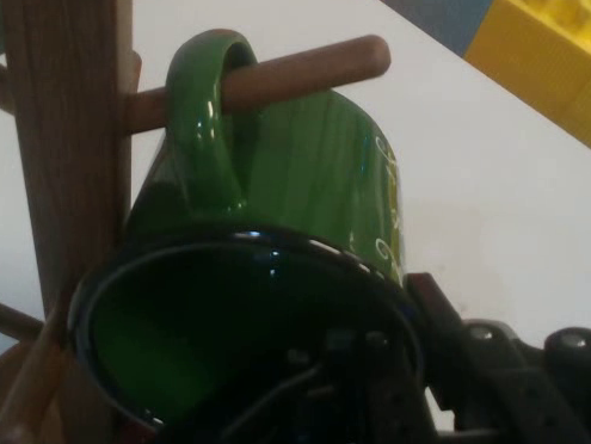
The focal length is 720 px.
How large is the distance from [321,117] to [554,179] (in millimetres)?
448

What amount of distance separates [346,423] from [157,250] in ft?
0.170

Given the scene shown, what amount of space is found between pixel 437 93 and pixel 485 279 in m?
0.185

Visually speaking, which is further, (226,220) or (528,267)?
(528,267)

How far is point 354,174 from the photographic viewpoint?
0.177m

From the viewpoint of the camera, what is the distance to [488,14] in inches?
36.60

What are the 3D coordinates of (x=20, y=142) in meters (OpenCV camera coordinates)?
(-0.065, -0.019, 0.169)

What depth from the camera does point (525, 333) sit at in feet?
1.618

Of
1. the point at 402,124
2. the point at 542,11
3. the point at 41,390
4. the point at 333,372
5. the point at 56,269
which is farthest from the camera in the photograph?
the point at 542,11

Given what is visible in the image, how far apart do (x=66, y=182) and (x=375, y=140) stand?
8.3 centimetres

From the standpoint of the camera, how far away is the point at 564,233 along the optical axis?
0.556 meters

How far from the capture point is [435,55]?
65.1cm

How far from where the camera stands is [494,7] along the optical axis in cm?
92.0

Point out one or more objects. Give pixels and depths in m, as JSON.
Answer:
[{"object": "mug tree", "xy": [65, 115], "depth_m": 0.161}, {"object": "green mug", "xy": [306, 174], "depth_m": 0.166}]

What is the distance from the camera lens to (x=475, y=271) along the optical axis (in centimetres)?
51.6

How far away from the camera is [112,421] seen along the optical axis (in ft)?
0.956

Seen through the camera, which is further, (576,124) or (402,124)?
(576,124)

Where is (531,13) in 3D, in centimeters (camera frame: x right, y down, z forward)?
(29.0, -25.7, 89.8)
